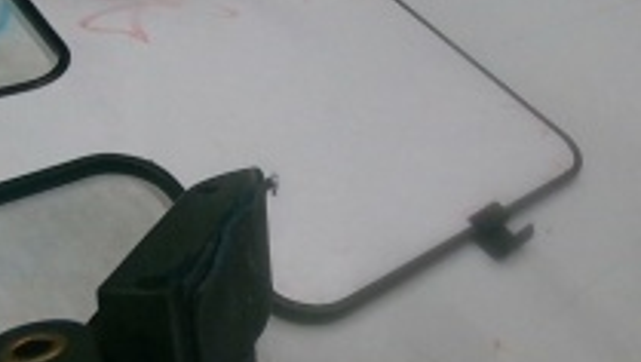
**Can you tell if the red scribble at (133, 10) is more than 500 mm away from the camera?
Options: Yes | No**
No

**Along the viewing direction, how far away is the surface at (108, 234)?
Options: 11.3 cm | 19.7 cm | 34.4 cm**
19.7 cm

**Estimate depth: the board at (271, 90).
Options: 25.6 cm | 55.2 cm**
25.6 cm

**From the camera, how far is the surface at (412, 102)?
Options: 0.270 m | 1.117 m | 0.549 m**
0.270 m

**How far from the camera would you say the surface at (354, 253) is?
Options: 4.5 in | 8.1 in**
8.1 in

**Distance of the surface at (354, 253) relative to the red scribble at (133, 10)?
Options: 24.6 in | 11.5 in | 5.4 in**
5.4 in

